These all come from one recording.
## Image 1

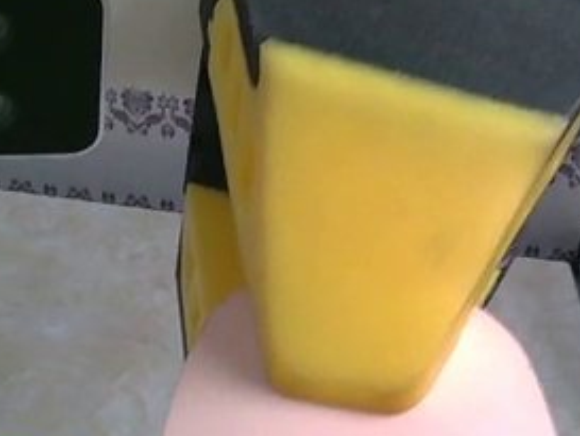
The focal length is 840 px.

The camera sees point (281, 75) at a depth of 8.4 cm.
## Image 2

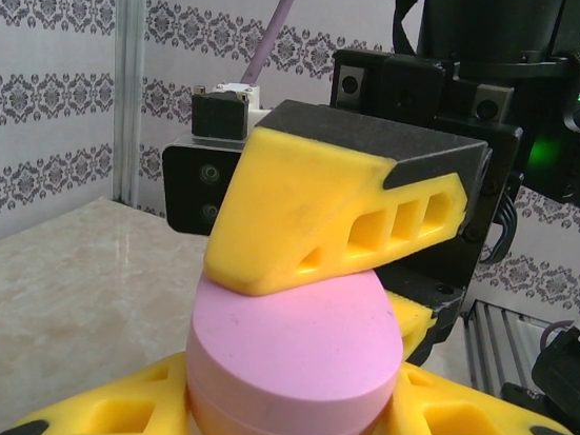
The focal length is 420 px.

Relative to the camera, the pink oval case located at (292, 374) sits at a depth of 6.3 cm.
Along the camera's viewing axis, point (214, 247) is 8.2 cm out.
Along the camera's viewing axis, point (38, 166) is 67.1 cm out.
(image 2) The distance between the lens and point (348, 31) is 65.7 cm.
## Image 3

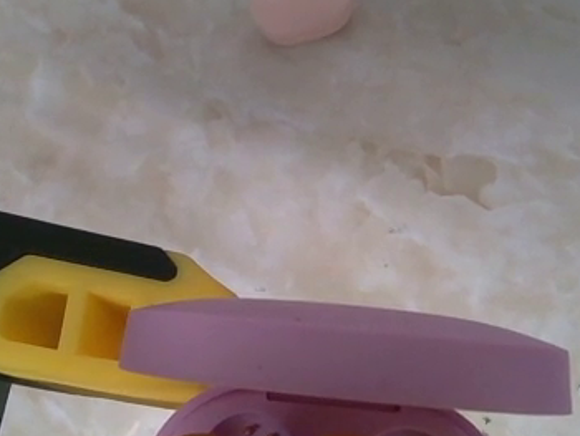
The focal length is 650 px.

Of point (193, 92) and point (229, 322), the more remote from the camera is point (193, 92).
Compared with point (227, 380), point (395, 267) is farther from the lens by 28.8 cm.
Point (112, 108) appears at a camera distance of 40.9 cm.
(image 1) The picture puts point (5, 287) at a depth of 62.5 cm.
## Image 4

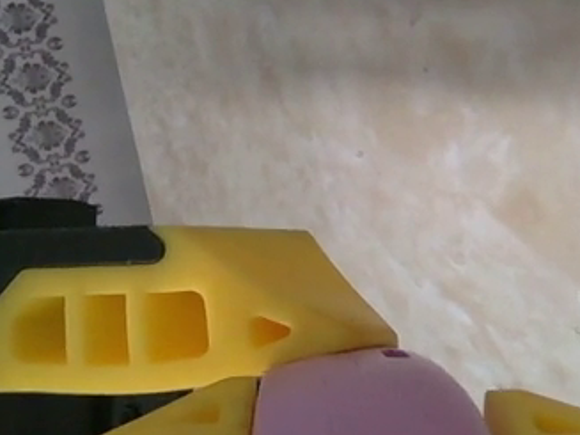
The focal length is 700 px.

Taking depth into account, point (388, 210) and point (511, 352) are 8.6 cm apart.
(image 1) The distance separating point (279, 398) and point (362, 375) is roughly 0.9 cm.
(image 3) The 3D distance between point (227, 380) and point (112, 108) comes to 36.1 cm.
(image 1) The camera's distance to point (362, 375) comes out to 8.4 cm.
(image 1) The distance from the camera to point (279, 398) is 8.5 cm.
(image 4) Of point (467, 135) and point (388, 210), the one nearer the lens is point (467, 135).
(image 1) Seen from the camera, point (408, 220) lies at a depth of 8.4 cm.
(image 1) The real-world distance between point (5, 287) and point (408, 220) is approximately 58.7 cm.
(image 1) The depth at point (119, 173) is 82.1 cm.
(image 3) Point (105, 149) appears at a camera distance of 40.6 cm.
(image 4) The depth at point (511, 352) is 27.0 cm.
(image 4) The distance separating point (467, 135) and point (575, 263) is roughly 6.2 cm.
